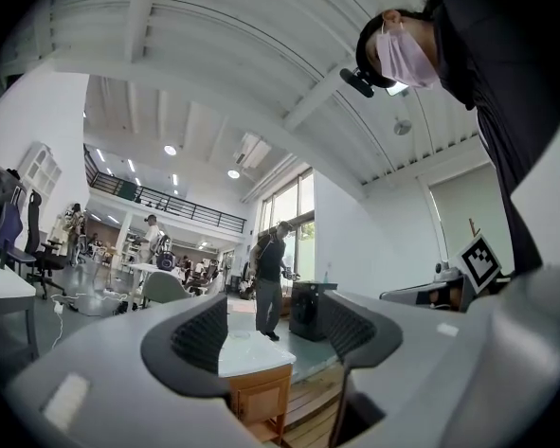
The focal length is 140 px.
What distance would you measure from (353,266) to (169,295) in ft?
9.251

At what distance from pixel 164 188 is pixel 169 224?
180.8 cm

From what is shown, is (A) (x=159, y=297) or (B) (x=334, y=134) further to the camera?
(B) (x=334, y=134)

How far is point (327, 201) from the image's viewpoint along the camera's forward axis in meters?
3.466

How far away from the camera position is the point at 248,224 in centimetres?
739.1

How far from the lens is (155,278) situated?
38.05 inches

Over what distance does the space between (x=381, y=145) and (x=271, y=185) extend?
512.9 cm

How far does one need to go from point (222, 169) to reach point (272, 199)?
3.295m

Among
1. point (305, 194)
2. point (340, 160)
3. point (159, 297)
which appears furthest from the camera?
point (305, 194)

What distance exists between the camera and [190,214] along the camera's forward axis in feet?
19.566

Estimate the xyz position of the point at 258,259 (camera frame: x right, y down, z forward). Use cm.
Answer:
(-29.3, 47.0, 186.9)

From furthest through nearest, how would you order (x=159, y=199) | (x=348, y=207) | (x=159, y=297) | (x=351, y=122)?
(x=159, y=199) > (x=348, y=207) > (x=351, y=122) > (x=159, y=297)

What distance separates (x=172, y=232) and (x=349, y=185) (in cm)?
743.7

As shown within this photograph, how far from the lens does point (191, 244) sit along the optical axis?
673.2 cm

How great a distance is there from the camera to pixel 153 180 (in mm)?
5186

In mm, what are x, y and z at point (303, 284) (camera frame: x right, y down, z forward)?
(382, 985, 2190)

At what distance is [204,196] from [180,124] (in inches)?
138.98

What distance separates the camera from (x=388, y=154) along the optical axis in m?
1.811

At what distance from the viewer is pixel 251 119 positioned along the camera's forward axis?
1326 millimetres

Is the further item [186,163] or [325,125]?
[186,163]

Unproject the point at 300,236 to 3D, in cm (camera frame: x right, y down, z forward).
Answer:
(64.8, 38.5, 439.8)

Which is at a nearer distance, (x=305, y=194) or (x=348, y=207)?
(x=348, y=207)

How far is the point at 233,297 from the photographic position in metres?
4.856
